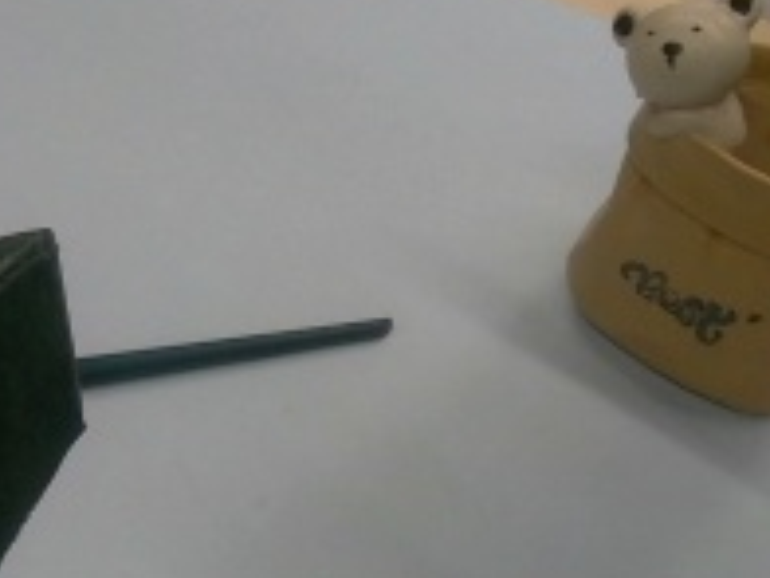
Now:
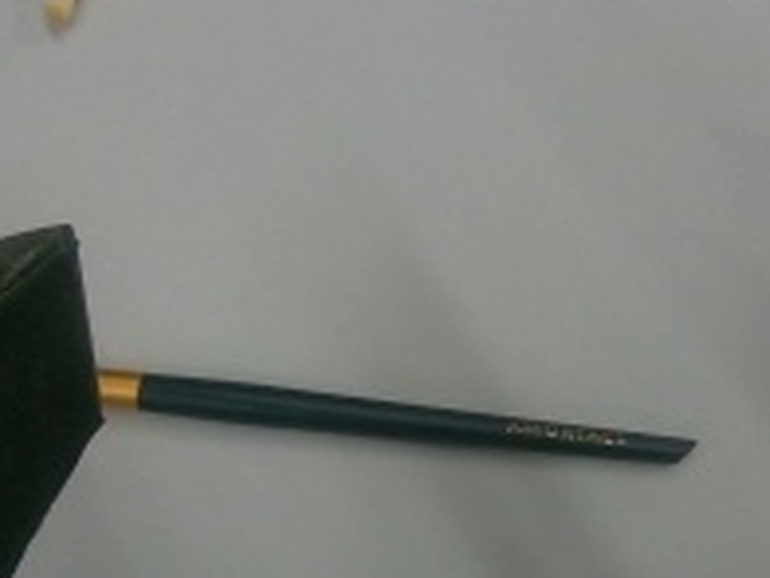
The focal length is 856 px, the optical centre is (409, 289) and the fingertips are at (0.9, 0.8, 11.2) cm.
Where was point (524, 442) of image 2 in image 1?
[285, 346]
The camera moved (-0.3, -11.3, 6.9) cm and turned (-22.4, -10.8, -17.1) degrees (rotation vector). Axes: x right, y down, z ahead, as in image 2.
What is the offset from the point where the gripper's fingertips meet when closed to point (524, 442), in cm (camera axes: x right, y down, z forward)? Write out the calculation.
In image 1: (285, 346)
Lens distortion: small
Corrected for the turn = (285, 346) rotated by (22.4, 10.8, 17.1) degrees = (485, -11)
Shift in y = -11 − 442 = -453 px
Pixels from centre = -11 − 289 = -300 px
Depth = (focal length × move down − pixels from centre × move ahead) ÷ shift = (856 × (-11.3) − (-300) × 6.9) ÷ (-453) = (-9672.8 − (-2070)) ÷ (-453) = -7602.8 ÷ (-453) = 16.8 cm
Right of the camera = (x − centre x) × depth ÷ focal length = (524 − 409) × 16.8 ÷ 856 = 2.3 cm
Down from the camera = (y − centre y) × depth ÷ focal length = (442 − 289) × 16.8 ÷ 856 = 3.0 cm
Offset = (right, down, depth) − fingertips = (2.3, 3.0, 16.8) − (0.9, 0.8, 11.2) = (1.4, 2.2, 5.6) cm
Between the fingers? no
